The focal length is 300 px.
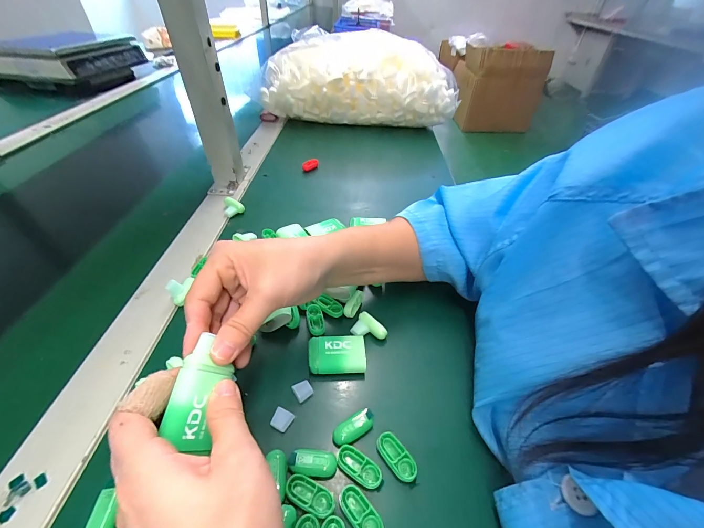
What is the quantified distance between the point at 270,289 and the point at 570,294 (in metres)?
0.204

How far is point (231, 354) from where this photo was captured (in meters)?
0.192

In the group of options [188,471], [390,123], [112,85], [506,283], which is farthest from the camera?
[112,85]

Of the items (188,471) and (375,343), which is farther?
(375,343)

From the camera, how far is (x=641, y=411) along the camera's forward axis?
17.1 centimetres

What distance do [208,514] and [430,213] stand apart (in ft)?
0.905

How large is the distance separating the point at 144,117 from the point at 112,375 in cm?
100.7

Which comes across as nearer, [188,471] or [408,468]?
[188,471]

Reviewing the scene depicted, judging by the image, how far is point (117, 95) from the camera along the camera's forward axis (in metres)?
0.794

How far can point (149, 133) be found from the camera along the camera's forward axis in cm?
100.9

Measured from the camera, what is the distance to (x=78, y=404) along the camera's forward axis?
23.6cm

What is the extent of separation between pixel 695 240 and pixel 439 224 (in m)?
0.170

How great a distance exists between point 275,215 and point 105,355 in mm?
260

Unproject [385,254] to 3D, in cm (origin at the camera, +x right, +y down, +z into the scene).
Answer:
(3.1, -0.9, 27.6)

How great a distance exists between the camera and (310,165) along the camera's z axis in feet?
1.739

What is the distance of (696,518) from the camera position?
129mm

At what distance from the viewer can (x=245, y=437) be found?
6.17 inches

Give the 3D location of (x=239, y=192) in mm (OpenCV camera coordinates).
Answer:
(-179, -113, 480)

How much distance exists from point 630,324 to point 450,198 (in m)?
0.183

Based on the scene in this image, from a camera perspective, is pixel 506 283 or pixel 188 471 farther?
pixel 506 283

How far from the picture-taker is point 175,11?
0.327 m

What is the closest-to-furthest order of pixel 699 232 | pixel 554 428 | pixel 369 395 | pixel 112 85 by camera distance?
pixel 699 232 → pixel 554 428 → pixel 369 395 → pixel 112 85

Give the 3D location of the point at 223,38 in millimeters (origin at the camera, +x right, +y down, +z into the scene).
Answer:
(-589, -1040, 1393)
